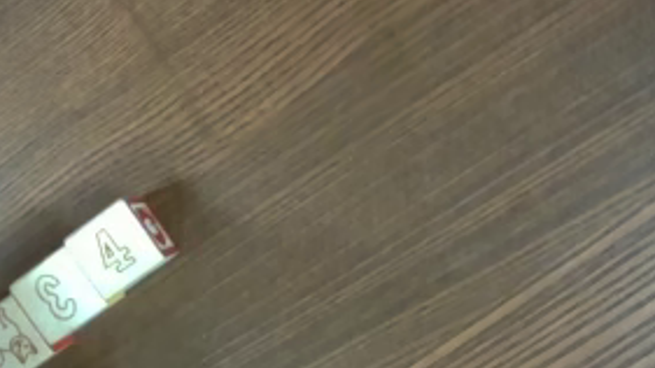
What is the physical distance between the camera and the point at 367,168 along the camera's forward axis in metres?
0.319

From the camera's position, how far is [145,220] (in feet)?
0.974

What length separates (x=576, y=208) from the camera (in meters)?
0.318

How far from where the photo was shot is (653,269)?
31.7 centimetres

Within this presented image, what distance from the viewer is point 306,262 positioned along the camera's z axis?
1.047 ft

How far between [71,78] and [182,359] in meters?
0.130

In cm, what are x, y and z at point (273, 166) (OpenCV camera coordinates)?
(-2.3, -0.7, 32.0)

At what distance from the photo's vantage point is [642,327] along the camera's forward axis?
12.49 inches

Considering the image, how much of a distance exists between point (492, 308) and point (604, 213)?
0.059 m

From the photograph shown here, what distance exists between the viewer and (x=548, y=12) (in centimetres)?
31.9

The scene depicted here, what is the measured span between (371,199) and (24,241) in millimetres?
152

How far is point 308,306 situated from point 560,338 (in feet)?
0.347

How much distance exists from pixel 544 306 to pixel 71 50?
22.6cm

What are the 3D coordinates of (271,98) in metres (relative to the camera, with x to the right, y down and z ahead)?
(-0.024, -0.035, 0.320)

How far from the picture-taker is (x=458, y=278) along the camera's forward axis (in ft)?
1.044

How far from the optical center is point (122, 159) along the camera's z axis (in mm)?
321

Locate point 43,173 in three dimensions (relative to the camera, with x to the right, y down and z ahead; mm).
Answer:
(-123, -5, 322)

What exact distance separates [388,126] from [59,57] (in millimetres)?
142
